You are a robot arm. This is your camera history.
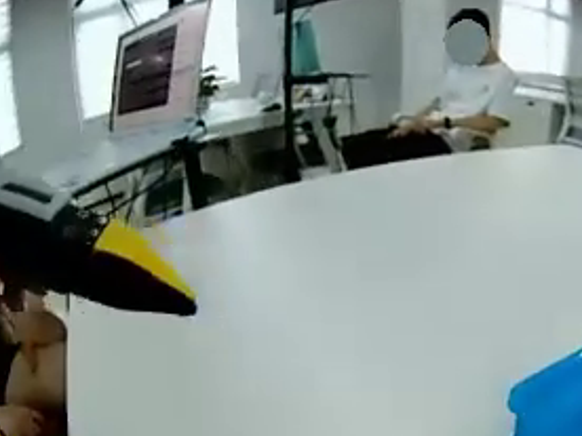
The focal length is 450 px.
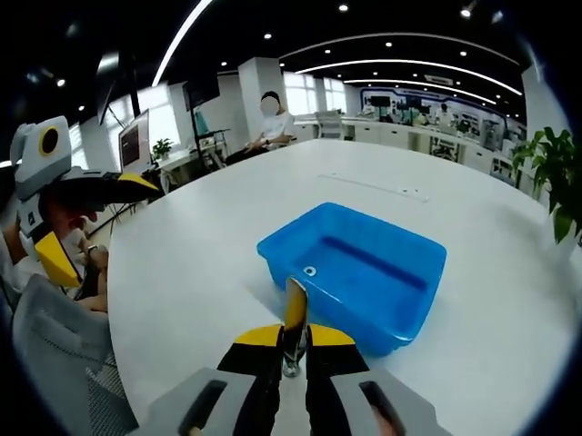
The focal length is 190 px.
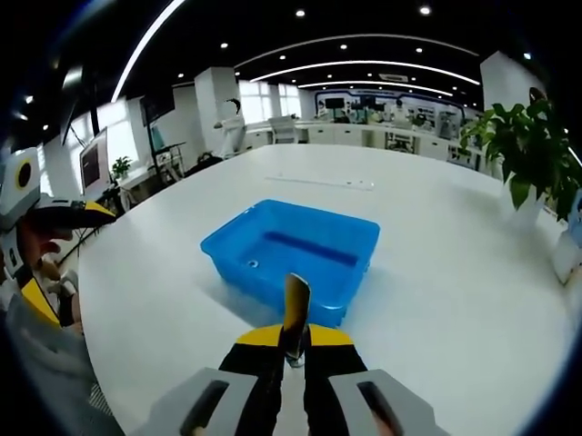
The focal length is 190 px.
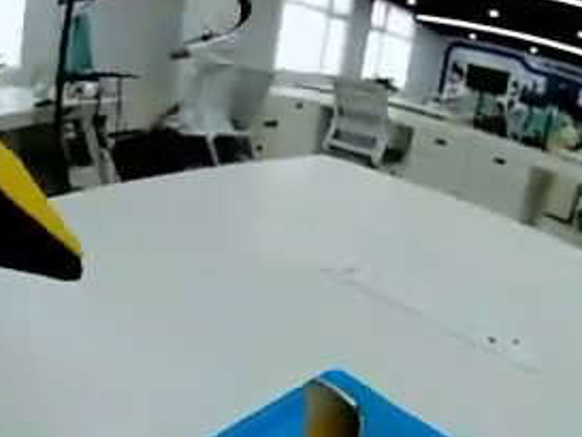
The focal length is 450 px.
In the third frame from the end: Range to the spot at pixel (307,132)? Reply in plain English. Looking through the camera, the spot at pixel (307,132) is about 2.828 metres away.
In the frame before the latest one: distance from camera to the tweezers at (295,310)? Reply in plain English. The depth of the tweezers at (295,310) is 0.079 metres.
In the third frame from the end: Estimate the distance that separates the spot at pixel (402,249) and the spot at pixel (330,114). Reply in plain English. The spot at pixel (330,114) lies at a distance from the spot at pixel (402,249) of about 2.890 metres.
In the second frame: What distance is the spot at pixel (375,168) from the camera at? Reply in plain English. The distance between the lens and the spot at pixel (375,168) is 0.525 metres.
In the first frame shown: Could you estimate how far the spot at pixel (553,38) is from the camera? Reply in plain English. From where the picture was taken, the spot at pixel (553,38) is about 4.653 metres away.
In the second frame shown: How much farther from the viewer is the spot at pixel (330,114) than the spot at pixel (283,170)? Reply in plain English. From the viewpoint, the spot at pixel (330,114) is farther than the spot at pixel (283,170) by approximately 1.854 metres.
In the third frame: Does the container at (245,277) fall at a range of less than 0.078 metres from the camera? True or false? False.
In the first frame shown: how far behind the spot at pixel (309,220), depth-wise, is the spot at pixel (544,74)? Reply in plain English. Along the optical axis, the spot at pixel (544,74) is offset behind the spot at pixel (309,220) by 3.911 metres.
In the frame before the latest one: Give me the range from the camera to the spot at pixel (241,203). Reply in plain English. The camera sees the spot at pixel (241,203) at a depth of 0.400 metres.
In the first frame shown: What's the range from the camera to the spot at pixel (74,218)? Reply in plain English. The scene depth at the spot at pixel (74,218) is 0.171 metres.
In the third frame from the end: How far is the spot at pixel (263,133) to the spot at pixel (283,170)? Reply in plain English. A string stretched from the spot at pixel (263,133) to the spot at pixel (283,170) would measure 1.823 metres.
